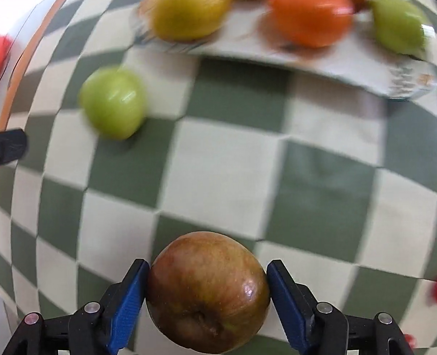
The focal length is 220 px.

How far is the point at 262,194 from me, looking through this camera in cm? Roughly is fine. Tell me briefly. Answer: That's 15 cm.
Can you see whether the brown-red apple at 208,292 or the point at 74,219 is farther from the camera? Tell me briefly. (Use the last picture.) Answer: the point at 74,219
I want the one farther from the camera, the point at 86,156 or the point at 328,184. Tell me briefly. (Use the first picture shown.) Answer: The point at 86,156 is further away.
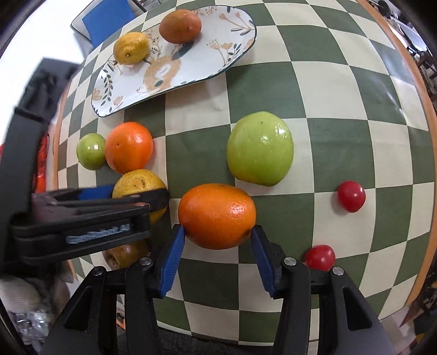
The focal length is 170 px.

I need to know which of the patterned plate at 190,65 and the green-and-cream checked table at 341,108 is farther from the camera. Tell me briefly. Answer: the patterned plate
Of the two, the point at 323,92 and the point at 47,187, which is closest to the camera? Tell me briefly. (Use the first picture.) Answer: The point at 323,92 is the nearer one.
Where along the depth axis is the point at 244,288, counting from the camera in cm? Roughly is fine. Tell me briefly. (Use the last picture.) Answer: Depth: 17 cm.
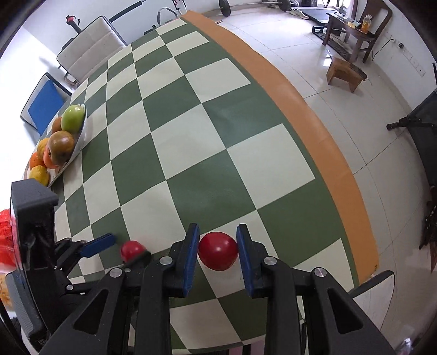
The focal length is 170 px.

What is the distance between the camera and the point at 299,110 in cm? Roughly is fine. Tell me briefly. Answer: 15 cm, roughly.
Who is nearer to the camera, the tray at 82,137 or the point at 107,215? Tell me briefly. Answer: The point at 107,215 is closer.
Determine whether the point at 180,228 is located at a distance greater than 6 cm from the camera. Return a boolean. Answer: true
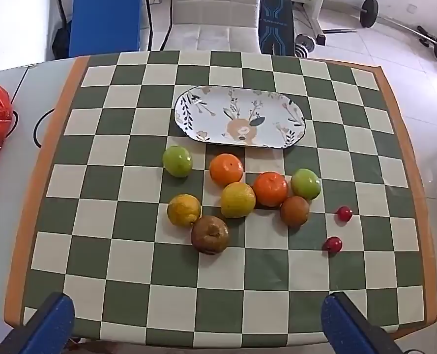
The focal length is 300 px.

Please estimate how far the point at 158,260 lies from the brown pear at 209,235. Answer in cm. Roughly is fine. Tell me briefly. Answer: Somewhere around 10 cm.
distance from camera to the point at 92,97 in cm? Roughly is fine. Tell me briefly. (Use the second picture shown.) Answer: The depth is 20 cm.
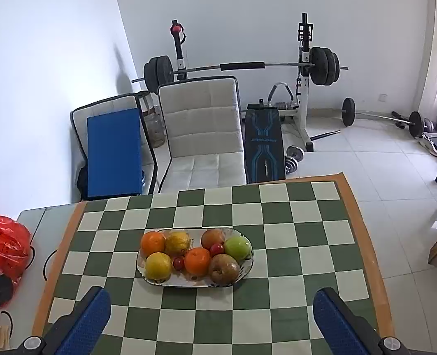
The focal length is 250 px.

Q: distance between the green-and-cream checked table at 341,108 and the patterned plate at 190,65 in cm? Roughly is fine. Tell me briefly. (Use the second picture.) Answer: roughly 18 cm
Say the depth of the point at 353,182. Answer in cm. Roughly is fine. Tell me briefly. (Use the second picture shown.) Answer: Roughly 12 cm from the viewpoint.
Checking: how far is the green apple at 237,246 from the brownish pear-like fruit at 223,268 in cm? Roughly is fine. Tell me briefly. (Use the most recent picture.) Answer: That's roughly 7 cm.
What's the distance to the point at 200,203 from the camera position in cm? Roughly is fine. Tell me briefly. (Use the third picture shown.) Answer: 15 cm.
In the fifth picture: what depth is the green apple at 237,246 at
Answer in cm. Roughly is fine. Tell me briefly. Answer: 53 cm, roughly.
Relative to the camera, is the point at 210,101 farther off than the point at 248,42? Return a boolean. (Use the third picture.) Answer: false
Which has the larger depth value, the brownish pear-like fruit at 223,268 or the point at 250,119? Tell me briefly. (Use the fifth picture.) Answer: The point at 250,119, by depth.
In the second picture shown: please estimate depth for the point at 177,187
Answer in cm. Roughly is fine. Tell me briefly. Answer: Estimated at 19 cm.
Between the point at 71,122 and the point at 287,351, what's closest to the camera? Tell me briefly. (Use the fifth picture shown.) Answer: The point at 287,351 is closer to the camera.
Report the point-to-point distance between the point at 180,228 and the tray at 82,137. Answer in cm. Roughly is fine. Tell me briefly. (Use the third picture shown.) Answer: It's about 24 cm.
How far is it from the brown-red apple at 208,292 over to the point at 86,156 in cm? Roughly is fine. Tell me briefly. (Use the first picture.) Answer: It's about 16 cm.
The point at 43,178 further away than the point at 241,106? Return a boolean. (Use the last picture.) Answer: false
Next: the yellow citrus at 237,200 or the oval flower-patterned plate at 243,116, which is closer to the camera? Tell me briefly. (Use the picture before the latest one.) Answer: That's the yellow citrus.
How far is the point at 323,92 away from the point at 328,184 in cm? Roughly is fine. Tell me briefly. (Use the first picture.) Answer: Just about 7 cm.
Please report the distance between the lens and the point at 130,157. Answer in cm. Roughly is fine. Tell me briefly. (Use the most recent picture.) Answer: Depth: 117 cm.
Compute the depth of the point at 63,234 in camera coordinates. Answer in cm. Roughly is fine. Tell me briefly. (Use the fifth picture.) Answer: 68 cm.
